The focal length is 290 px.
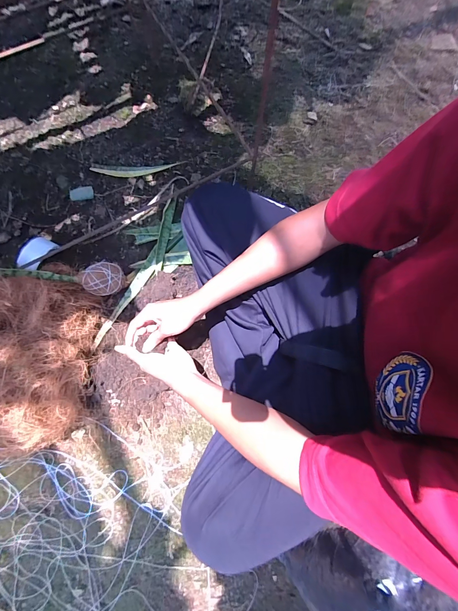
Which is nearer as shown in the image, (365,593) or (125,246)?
(365,593)

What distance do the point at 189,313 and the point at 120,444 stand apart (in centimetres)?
32.9

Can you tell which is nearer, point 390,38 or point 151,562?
point 151,562

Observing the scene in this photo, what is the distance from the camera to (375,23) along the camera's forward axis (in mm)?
910

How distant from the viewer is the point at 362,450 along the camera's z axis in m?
0.281

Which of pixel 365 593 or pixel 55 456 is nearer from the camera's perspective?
pixel 365 593

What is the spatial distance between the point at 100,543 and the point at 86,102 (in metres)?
1.024

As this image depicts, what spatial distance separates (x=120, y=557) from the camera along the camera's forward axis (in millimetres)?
525

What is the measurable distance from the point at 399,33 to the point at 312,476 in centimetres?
127.4

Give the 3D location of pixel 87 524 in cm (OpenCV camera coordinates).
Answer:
(-26.3, 40.8, 53.6)

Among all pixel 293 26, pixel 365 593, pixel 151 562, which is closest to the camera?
pixel 365 593

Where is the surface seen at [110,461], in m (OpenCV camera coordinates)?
(-0.234, 0.308, 0.569)

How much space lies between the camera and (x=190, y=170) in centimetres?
74.5

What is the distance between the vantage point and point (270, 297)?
19.63 inches

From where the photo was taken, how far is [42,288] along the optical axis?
1.687 ft

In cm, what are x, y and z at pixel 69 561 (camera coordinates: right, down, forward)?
(-28.9, 46.4, 52.3)

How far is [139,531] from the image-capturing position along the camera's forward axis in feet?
1.763

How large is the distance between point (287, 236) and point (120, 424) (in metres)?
0.489

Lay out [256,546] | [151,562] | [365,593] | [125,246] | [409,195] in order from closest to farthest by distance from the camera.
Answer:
[409,195], [256,546], [365,593], [151,562], [125,246]

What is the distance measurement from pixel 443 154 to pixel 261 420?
33.2 centimetres

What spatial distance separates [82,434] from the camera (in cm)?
57.7

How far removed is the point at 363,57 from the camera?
34.33 inches

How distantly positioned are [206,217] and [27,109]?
68.4cm
